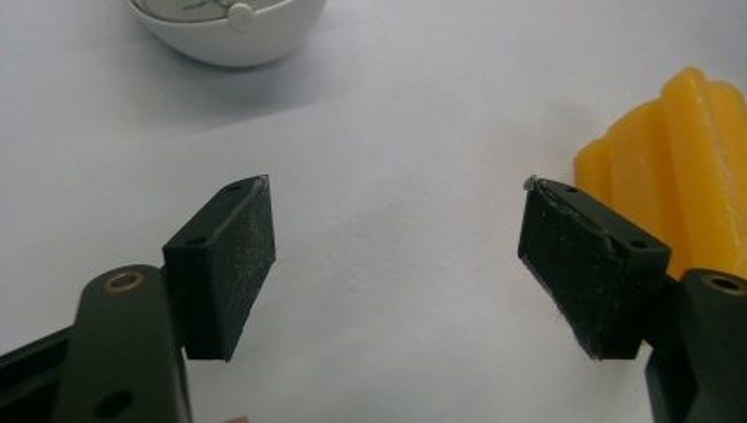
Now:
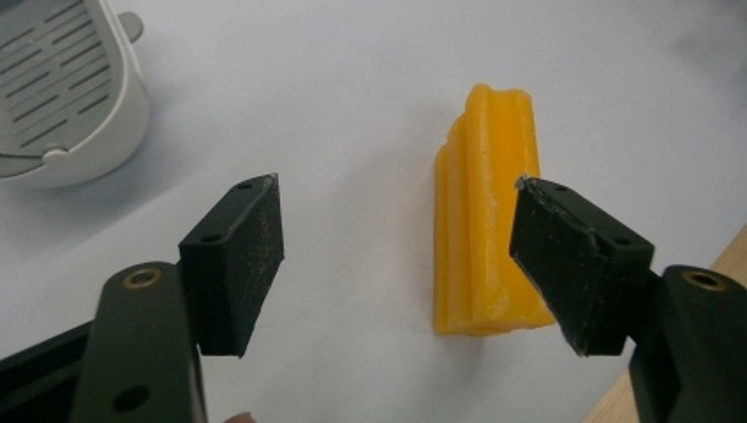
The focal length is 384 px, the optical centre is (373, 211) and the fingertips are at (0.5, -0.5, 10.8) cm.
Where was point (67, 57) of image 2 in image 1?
out of view
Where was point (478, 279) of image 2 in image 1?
[708, 255]
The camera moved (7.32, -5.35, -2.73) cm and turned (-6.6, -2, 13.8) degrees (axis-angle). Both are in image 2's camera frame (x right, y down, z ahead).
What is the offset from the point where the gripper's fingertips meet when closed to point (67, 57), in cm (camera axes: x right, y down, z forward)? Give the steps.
Match in image 1: out of view, so can't triangulate
Estimated depth ≈ 19.5 cm
Right of the camera ≈ -15.7 cm
Down from the camera ≈ -7.9 cm
Offset = (right, down, depth) - fingertips = (-15.7, -7.9, 19.5) - (0.5, -0.5, 10.8) = (-16.2, -7.4, 8.7) cm
Would closing now pinch that exact spot? no
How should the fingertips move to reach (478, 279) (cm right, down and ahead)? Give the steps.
Match in image 1: (708, 255)
Lens distortion: small
With the camera's turn undone = (708, 255) rotated by (6.6, 2, -13.8) degrees = (730, 126)
Parallax in x = 730 - 478 = 252 px
Pixels from centre = 730 - 373 = 357 px
Depth = (focal length * move right - pixels from centre * move ahead) / parallax = (384 * 7.32 - 357 * (-2.73)) / 252 = (2810.88 - (-974.61)) / 252 = 3785.49 / 252 = 15.0 cm
Right of the camera = (x - centre x) * depth / focal length = (478 - 373) * 15.0 / 384 = 4.1 cm
Down from the camera = (y - centre y) * depth / focal length = (279 - 211) * 15.0 / 384 = 2.7 cm
Offset = (right, down, depth) - fingertips = (4.1, 2.7, 15.0) - (0.5, -0.5, 10.8) = (3.6, 3.2, 4.2) cm
Would closing now pinch that exact spot? no
